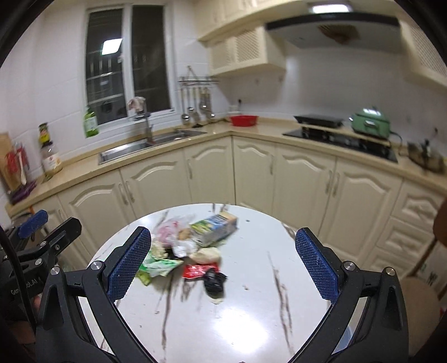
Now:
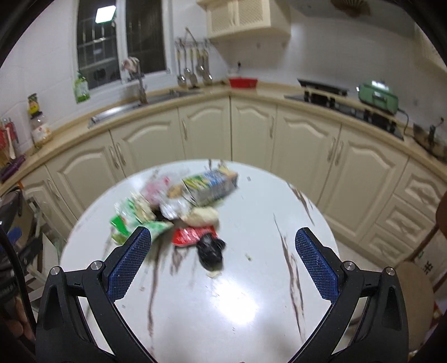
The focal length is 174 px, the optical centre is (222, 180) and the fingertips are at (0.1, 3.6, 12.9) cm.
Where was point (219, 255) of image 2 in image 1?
[221, 286]
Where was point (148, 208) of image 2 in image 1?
[161, 248]
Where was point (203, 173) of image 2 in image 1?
[207, 218]
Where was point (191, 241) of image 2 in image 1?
[198, 275]
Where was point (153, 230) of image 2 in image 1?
[166, 266]
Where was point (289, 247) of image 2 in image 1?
[280, 278]
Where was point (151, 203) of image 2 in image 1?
[164, 244]
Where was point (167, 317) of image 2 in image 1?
[178, 334]
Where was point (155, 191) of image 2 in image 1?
[167, 234]
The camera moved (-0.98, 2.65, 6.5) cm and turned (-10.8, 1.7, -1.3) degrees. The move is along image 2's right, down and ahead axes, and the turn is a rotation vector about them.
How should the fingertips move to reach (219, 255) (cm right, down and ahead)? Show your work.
In image 1: (221, 286)
Lens distortion: too large to triangulate
Depth ≈ 23.8 cm
Right of the camera ≈ -0.3 cm
Down from the camera ≈ 11.0 cm
Offset = (right, down, depth) - fingertips = (-0.3, 11.0, 23.8) - (0.1, 3.6, 12.9) = (-0.4, 7.4, 10.9) cm
Between the fingers? no
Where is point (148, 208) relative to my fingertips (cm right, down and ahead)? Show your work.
In image 1: (161, 248)
Lens distortion: too large to triangulate
Depth ≈ 28.8 cm
Right of the camera ≈ -13.3 cm
Down from the camera ≈ 4.9 cm
Offset = (right, down, depth) - fingertips = (-13.3, 4.9, 28.8) - (0.1, 3.6, 12.9) = (-13.4, 1.3, 15.9) cm
Between the fingers? no
